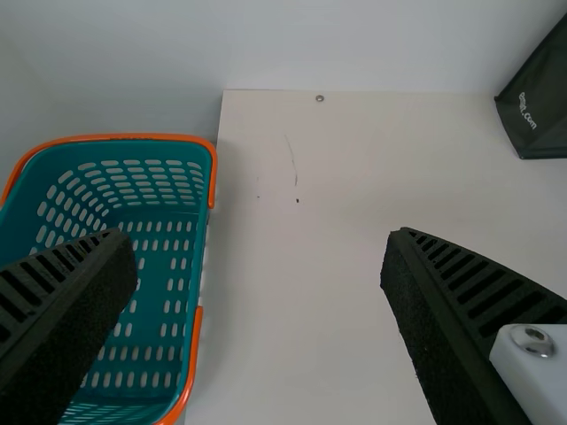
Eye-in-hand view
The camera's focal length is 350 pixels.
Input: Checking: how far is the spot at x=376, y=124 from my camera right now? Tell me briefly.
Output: The depth of the spot at x=376, y=124 is 57.6 cm.
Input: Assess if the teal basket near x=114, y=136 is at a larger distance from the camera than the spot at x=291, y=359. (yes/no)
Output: Yes
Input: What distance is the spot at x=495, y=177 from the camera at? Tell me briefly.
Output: The camera depth at the spot at x=495, y=177 is 52.9 cm.
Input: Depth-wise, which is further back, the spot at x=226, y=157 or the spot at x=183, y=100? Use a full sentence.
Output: Between the spot at x=226, y=157 and the spot at x=183, y=100, the greater distance from the camera belongs to the spot at x=183, y=100.
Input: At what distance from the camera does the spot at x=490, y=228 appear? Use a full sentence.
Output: Measured from the camera, the spot at x=490, y=228 is 48.8 cm away.
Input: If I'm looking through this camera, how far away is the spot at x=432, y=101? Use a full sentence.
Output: In camera coordinates, the spot at x=432, y=101 has a depth of 60.3 cm.
